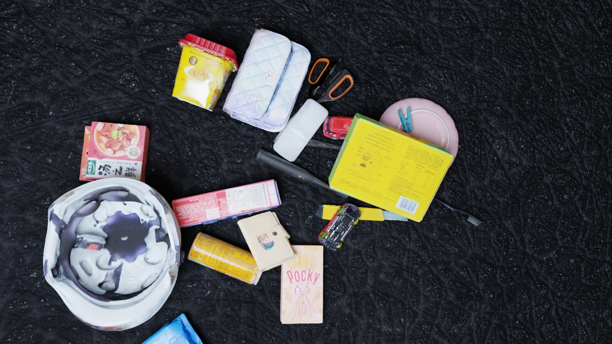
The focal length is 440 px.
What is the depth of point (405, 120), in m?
0.929
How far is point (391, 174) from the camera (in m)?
0.869
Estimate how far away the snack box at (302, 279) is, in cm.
90.0
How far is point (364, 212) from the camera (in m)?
0.932
